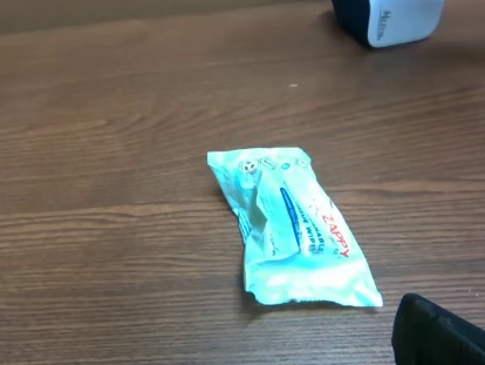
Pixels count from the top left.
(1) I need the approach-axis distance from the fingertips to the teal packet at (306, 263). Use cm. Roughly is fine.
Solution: Approximately 12 centimeters
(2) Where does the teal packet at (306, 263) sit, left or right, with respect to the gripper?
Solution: Right
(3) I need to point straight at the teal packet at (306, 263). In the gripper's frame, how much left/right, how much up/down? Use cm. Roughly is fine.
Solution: Right: 7 centimeters, then down: 8 centimeters
